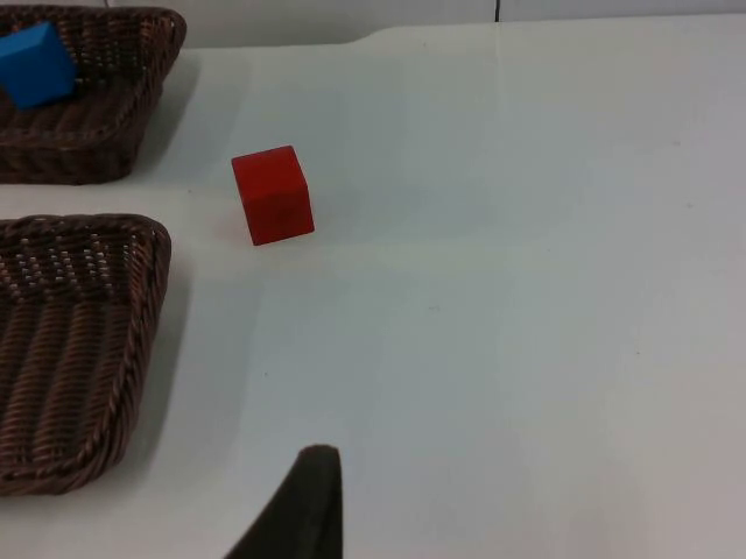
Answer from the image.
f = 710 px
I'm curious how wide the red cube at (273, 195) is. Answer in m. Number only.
0.049
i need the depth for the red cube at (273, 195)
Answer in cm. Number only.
51.4
